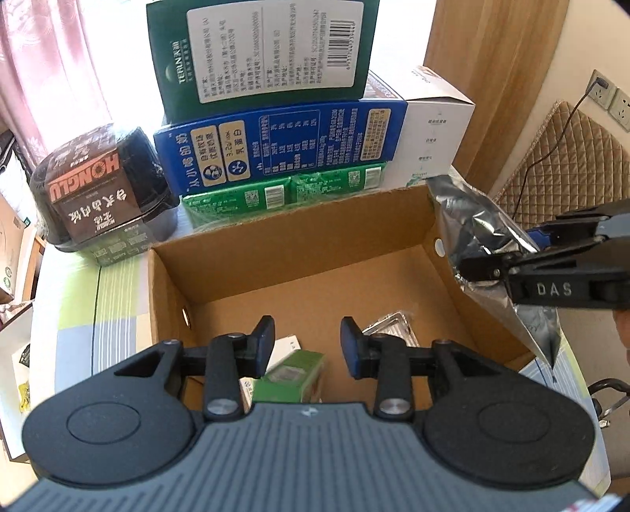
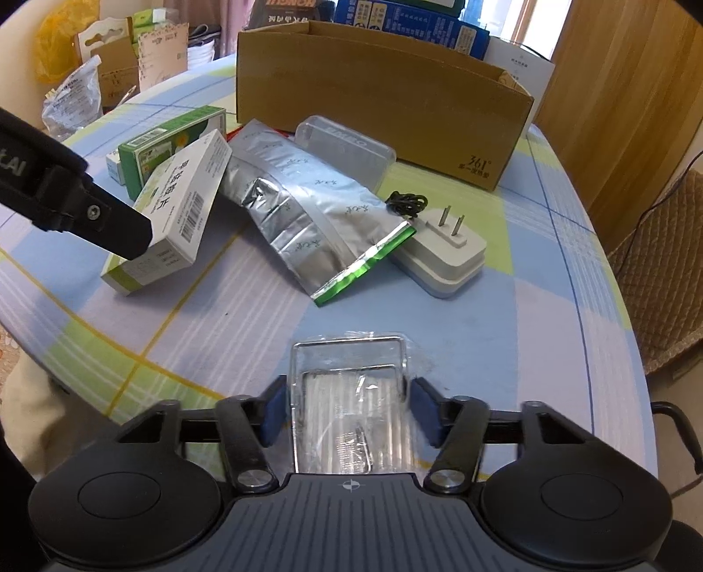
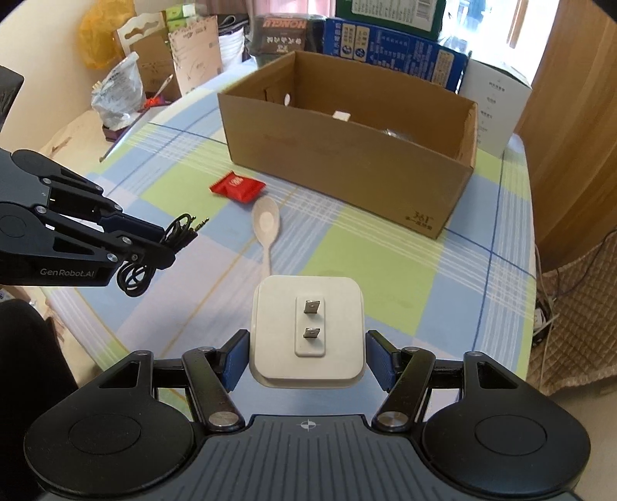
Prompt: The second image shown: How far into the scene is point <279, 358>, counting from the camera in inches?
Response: 7.4 inches.

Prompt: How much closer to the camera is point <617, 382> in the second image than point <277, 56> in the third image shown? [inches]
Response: 11.9 inches.

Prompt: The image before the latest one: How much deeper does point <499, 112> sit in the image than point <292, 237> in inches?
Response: 2.0 inches.

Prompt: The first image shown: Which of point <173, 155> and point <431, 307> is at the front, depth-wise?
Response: Point <173, 155>.

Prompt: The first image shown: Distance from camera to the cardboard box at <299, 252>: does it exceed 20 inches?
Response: No.

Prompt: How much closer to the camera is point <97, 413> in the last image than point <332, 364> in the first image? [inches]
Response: 10.4 inches.

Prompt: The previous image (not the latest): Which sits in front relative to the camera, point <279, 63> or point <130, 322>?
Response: Point <130, 322>.

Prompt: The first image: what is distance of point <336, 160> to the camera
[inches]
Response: 13.4 inches.

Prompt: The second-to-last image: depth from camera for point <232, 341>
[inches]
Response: 7.5 inches.

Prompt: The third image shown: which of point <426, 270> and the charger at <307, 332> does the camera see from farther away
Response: Point <426, 270>.

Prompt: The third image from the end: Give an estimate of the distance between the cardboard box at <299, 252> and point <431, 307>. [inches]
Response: 7.4 inches.

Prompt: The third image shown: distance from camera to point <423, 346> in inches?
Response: 11.2 inches.

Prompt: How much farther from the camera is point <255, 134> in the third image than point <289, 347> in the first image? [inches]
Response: 2.3 inches.

